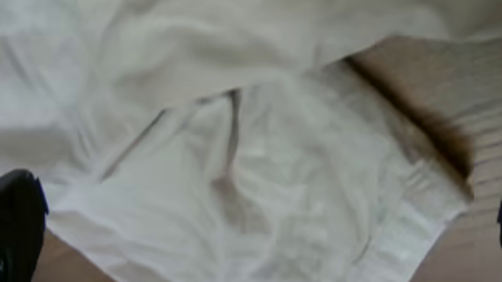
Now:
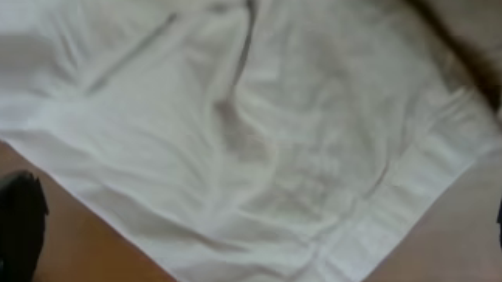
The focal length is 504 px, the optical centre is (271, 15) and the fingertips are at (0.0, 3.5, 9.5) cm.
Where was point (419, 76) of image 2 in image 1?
[383, 149]
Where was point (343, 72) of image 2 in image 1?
[320, 147]
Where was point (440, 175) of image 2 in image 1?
[419, 240]
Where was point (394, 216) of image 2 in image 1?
[384, 280]
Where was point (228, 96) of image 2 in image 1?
[225, 174]
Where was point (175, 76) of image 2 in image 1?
[179, 156]
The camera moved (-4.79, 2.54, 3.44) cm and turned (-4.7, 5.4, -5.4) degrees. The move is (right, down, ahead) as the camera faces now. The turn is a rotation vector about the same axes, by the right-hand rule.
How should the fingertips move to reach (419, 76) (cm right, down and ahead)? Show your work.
Same point in image 1: (383, 149)
Lens distortion: small
Corrected for the turn = (383, 149) rotated by (4.7, -5.4, 5.4) degrees = (322, 111)
Parallax in x = 322 - 419 = -97 px
Pixels from centre = 322 - 271 = 51 px
Depth = (focal length * move right - pixels from centre * move ahead) / parallax = (504 * (-4.79) - 51 * 3.44) / (-97) = (-2414.16 - 175.44) / (-97) = -2589.6 / (-97) = 26.7 cm
Right of the camera = (x - centre x) * depth / focal length = (419 - 271) * 26.7 / 504 = 7.8 cm
Down from the camera = (y - centre y) * depth / focal length = (76 - 15) * 26.7 / 504 = 3.2 cm
From the fingertips = (right, down, depth) - fingertips = (7.8, 3.2, 26.7) - (0.0, 3.5, 9.5) = (7.8, -0.3, 17.2) cm
Between the fingers? no
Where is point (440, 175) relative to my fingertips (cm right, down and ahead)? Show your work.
Same point in image 1: (419, 240)
Lens distortion: small
Corrected for the turn = (419, 240) rotated by (4.7, -5.4, 5.4) degrees = (346, 198)
Parallax in x = 346 - 440 = -94 px
Pixels from centre = 346 - 271 = 75 px
Depth = (focal length * move right - pixels from centre * move ahead) / parallax = (504 * (-4.79) - 75 * 3.44) / (-94) = (-2414.16 - 258) / (-94) = -2672.16 / (-94) = 28.4 cm
Right of the camera = (x - centre x) * depth / focal length = (440 - 271) * 28.4 / 504 = 9.5 cm
Down from the camera = (y - centre y) * depth / focal length = (175 - 15) * 28.4 / 504 = 9.0 cm
From the fingertips = (right, down, depth) - fingertips = (9.5, 9.0, 28.4) - (0.0, 3.5, 9.5) = (9.5, 5.5, 18.9) cm
Between the fingers? no
